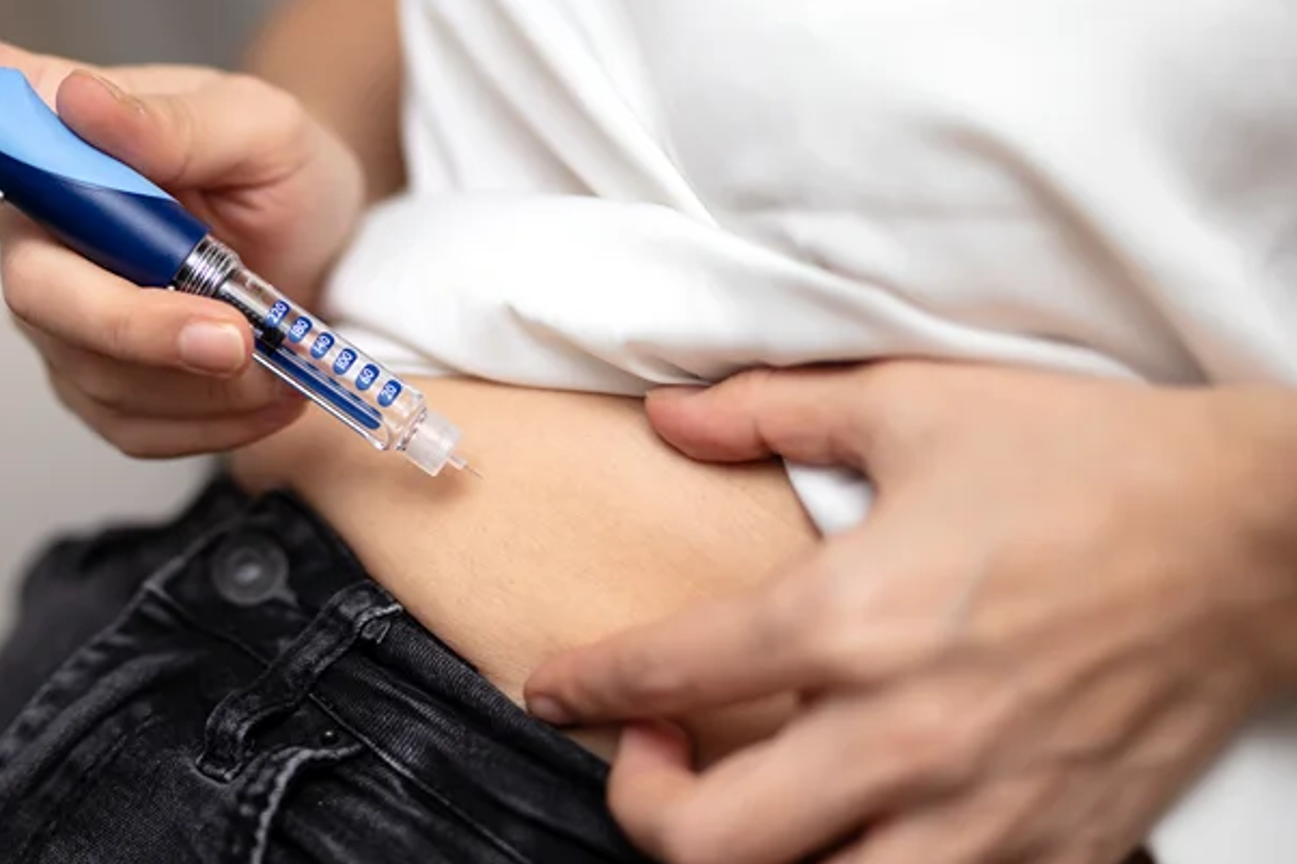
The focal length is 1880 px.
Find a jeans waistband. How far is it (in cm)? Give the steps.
Pixel: (365, 662)
Edges: (171, 524), (632, 852)
Apparent size = √((632 − 171)² + (852 − 524)²) = 566 px
True size ≈ 11.8 cm
Depth = focal length × true size ÷ apparent size = 1880 × 11.8 ÷ 566 = 39.2 cm
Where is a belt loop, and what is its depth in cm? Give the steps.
Pixel: (294, 673)
Edges: (197, 765), (382, 589)
Apparent size = √((382 − 197)² + (765 − 589)²) = 255 px
True size ≈ 5.3 cm
Depth = focal length × true size ÷ apparent size = 1880 × 5.3 ÷ 255 = 39.1 cm
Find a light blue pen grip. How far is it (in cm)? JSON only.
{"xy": [46, 164], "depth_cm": 38.8}
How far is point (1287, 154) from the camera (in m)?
0.36
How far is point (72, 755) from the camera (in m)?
0.40
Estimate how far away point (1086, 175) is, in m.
0.36
